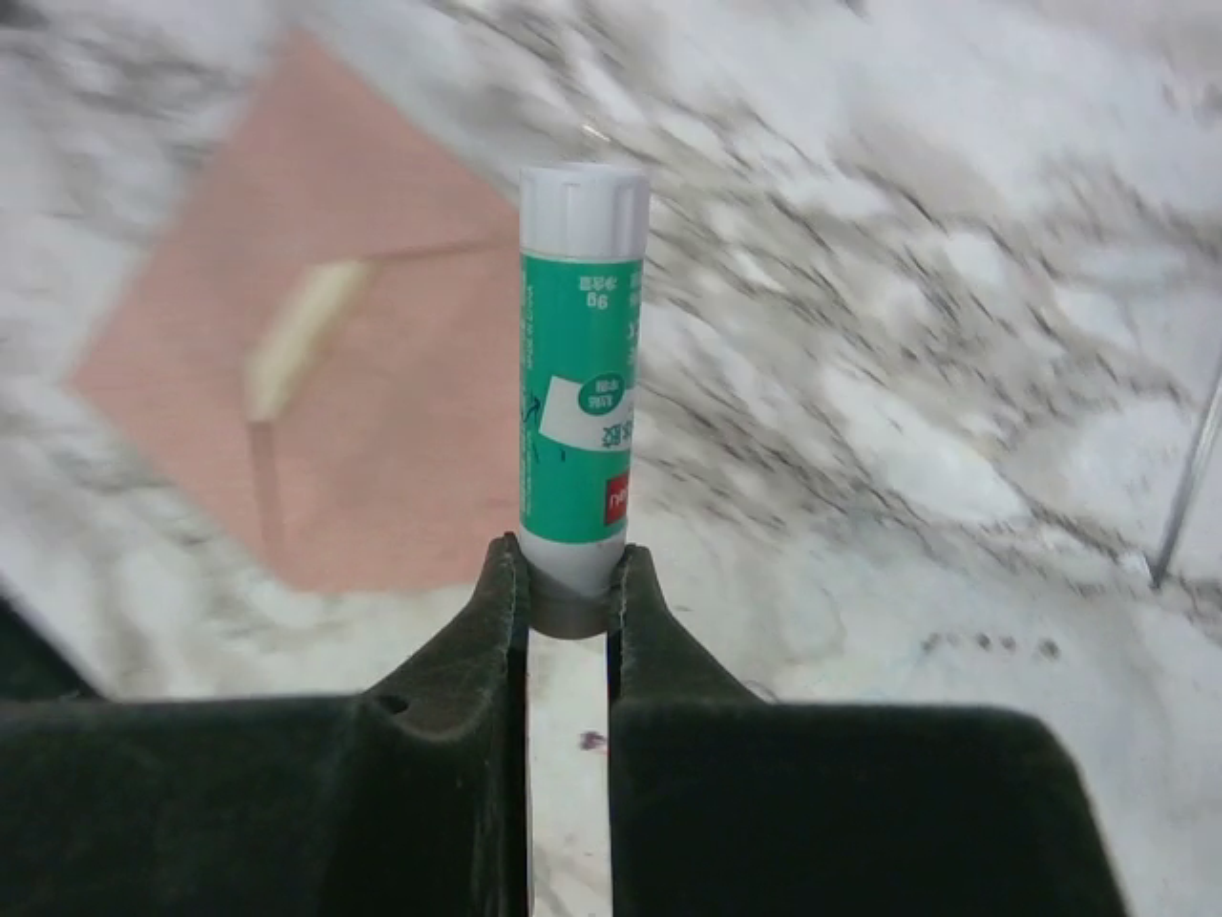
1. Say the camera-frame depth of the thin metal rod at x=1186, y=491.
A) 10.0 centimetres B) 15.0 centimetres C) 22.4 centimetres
C) 22.4 centimetres
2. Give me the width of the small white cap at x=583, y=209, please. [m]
0.013 metres
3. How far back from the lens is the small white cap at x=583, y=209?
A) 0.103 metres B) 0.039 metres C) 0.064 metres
A) 0.103 metres
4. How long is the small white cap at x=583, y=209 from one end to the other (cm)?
1.8 centimetres
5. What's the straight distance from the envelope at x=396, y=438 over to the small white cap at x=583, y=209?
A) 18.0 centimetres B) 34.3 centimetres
A) 18.0 centimetres
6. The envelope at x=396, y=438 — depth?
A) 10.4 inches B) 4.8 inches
A) 10.4 inches
